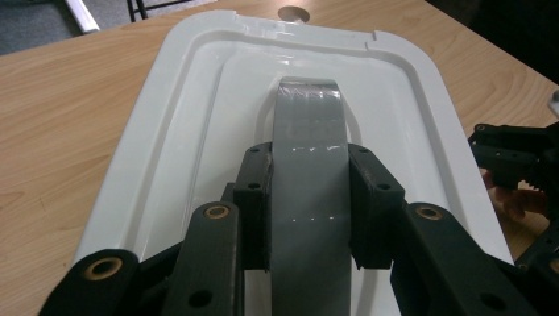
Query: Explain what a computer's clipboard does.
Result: It temporarily stores copied or cut content so that it can be pasted elsewhere.
Query: Work out how far the white lid near 198,99 is from the camera's viewpoint. A rough figure will do.
Result: Approximately 6in.
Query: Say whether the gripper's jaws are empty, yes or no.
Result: No, they hold grey tape.
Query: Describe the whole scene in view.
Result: A black gripper holds a roll of grey tape upright over a white plastic lid or tray with rounded corners. The white piece rests on a light wood-grain table. At the right edge there is another black mechanical part with what looks like fingers beside it.
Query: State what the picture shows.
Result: The picture shows a black gripper with a roll of grey tape between its jaws, above a white plastic lid or tray on a wooden table.
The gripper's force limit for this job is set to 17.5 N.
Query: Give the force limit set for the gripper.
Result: 17.5 N
